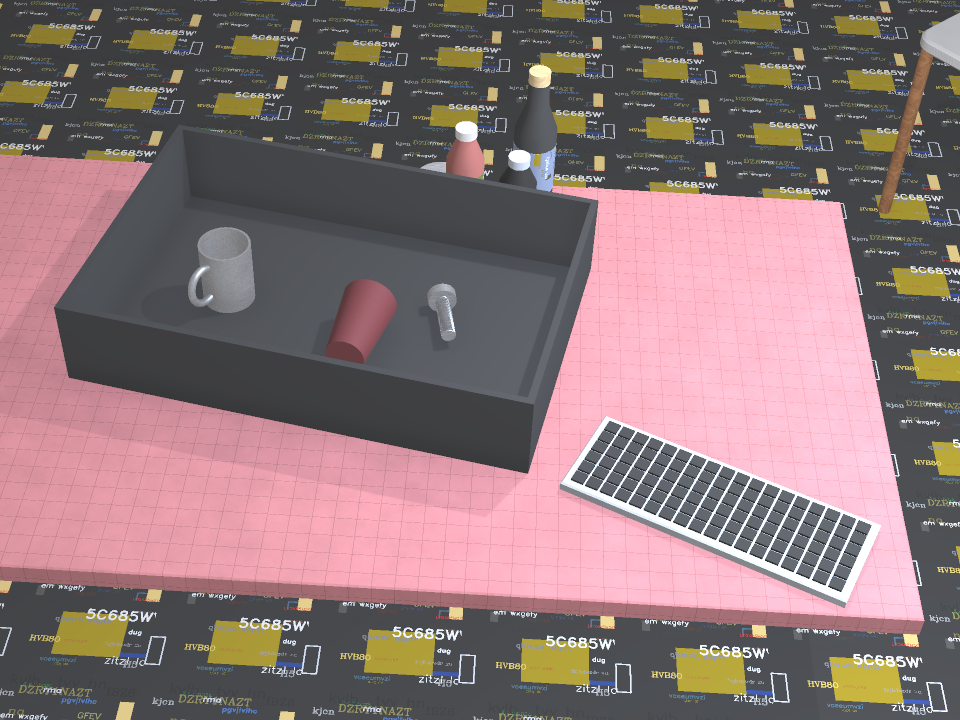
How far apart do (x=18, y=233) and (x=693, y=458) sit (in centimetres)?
99.8

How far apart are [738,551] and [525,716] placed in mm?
861

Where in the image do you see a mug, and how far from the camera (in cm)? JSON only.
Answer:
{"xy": [224, 271], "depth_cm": 199.1}

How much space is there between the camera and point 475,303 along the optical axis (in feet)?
6.801

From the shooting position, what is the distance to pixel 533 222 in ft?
6.881

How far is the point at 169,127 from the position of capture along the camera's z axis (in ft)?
12.001

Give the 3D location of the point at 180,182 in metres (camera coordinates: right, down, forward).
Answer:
(-0.425, -0.252, 2.170)

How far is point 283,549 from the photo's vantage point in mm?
1759

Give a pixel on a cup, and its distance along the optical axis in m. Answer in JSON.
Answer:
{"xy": [360, 320], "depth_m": 1.944}

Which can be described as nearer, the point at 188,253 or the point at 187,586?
the point at 187,586

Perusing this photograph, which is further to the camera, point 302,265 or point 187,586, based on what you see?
point 302,265

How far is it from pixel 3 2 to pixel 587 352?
2.627 metres

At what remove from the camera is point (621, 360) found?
79.01 inches

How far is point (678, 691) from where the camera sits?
2557mm

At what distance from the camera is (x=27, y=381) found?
1.940 metres

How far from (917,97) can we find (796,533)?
5.864 feet

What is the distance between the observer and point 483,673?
256.9 centimetres

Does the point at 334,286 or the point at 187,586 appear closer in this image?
the point at 187,586

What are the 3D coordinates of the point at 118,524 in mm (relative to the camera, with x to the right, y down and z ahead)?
(-420, 191, 1777)
